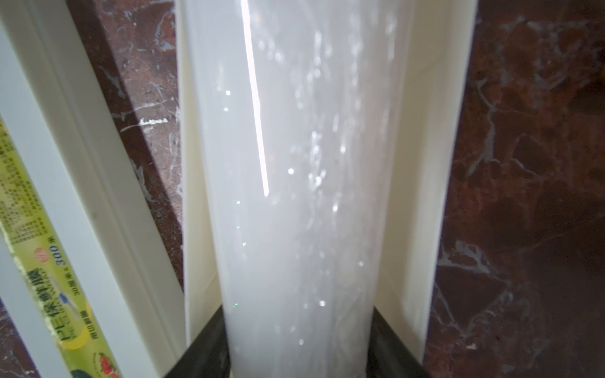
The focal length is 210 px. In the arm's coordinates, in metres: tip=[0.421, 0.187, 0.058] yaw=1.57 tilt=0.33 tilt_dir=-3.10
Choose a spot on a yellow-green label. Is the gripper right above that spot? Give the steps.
Yellow-green label: pixel (70, 328)
Where the gripper would land: (298, 261)
Error right in the picture: about -0.129 m
Error up in the picture: about -0.026 m
Picture right, in the arm's axes = (cos(yaw), sin(yaw)) = (cos(1.57), sin(1.57)) = (0.001, 1.000)
Picture up, in the arm's axes = (-sin(yaw), cos(yaw)) = (-1.000, 0.001)
Move = error right * picture right + error up * picture up = -0.129 * (0.001, 1.000) + (-0.026) * (-1.000, 0.001) = (0.026, -0.129) m
Goal = tip + move = (0.421, 0.187) + (0.026, -0.129) = (0.447, 0.058) m
Length of the move = sqrt(0.026^2 + (-0.129)^2) = 0.132 m
Lined up (within 0.02 m)? 0.132 >= 0.02, so no
